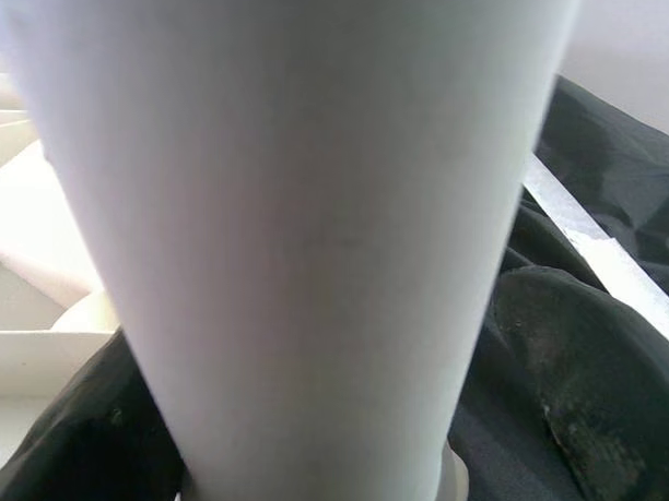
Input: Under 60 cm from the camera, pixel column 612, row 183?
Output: Yes
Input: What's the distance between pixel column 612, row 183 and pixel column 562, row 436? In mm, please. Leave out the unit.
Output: 258
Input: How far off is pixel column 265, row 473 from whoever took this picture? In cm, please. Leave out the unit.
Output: 6.1
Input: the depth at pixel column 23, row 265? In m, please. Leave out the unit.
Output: 0.200
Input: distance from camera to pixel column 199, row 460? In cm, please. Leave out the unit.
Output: 6.5
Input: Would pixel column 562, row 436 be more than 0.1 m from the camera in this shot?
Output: No
